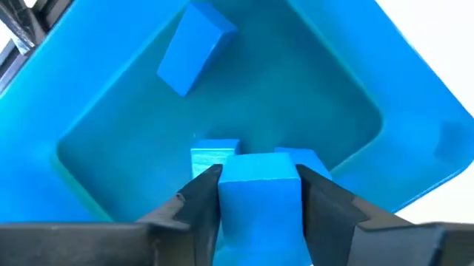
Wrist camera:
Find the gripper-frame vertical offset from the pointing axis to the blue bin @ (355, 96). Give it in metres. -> 0.023 metres up
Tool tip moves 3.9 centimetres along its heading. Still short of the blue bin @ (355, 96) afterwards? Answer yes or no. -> Yes
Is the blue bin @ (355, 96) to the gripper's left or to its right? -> Right
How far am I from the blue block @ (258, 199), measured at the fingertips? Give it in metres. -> 0.026 metres
